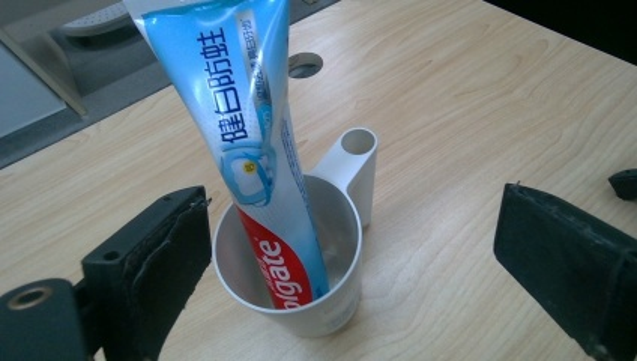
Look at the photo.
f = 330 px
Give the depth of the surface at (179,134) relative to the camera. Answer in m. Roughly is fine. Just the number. 0.35
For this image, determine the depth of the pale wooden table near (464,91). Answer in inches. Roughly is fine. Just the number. 13
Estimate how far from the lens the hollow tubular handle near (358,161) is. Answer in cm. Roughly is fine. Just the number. 18
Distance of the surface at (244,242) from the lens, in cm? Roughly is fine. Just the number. 19
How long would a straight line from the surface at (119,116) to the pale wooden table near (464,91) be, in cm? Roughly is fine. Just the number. 39
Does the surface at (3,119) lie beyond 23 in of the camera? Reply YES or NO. YES.
